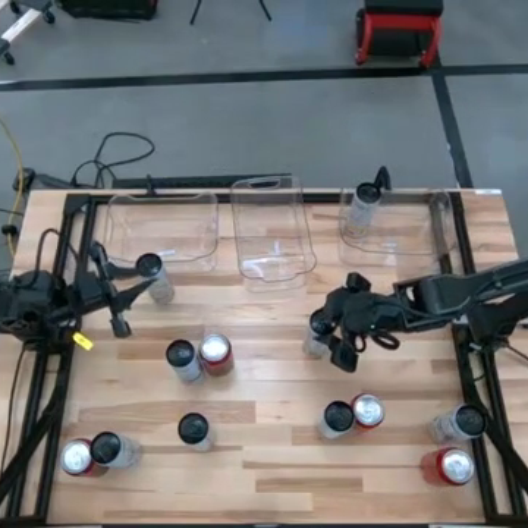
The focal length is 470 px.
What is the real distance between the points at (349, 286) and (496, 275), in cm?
25.4
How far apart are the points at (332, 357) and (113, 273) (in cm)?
41.3
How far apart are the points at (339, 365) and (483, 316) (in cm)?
30.8
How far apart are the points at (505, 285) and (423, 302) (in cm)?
11.8
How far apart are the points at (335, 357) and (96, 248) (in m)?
0.47
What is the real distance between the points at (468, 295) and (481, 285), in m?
0.03
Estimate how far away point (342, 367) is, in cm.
81.7
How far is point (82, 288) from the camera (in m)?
0.77
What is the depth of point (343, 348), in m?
0.81
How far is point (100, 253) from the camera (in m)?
0.84
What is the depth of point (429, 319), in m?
0.73
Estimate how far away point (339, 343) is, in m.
0.82
